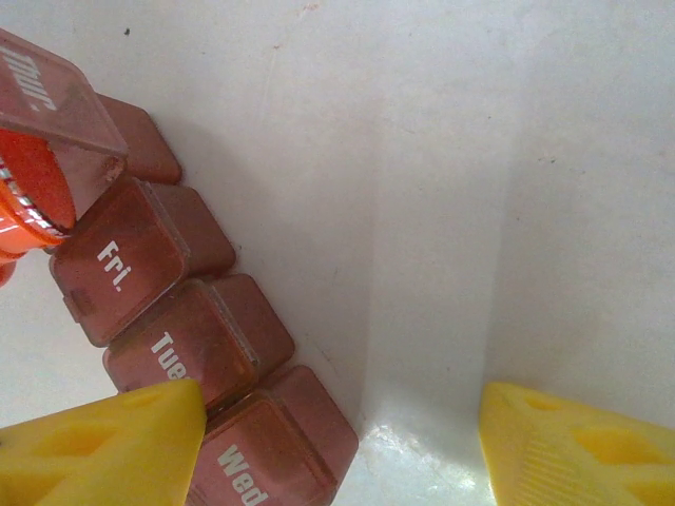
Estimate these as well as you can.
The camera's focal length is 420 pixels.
Question: Approach-axis distance from fingertips to the Thur lid near <53, 101>, please.
Answer: 1.6 cm.

Question: Test item: indicate whether the Thur lid near <53, 101> is located left or right of the gripper.
Answer: Left, judging by the image.

Question: Which way in the onboard image, up or down, gets the tool pointing at the Thur lid near <53, 101>?
Answer: Camera frame says up.

